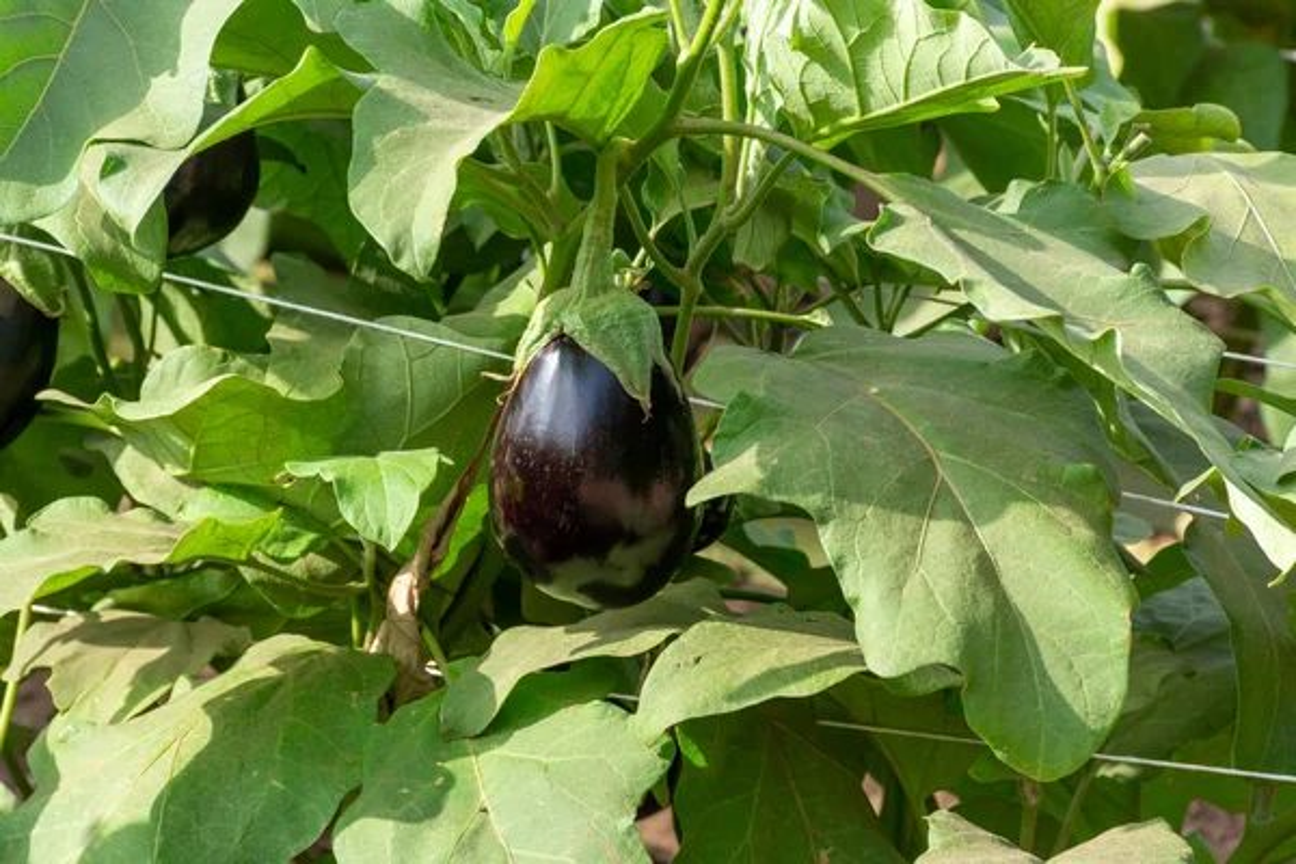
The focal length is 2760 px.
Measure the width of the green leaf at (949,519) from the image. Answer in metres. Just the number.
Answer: 0.145
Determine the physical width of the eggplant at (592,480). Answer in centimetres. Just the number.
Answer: 10.0
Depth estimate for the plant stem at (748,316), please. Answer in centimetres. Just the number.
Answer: 146.1
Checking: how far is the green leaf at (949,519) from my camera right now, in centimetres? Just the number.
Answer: 128.7
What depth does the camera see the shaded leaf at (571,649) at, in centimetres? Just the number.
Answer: 137.8
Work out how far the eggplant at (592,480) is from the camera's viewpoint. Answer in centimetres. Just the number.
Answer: 128.6
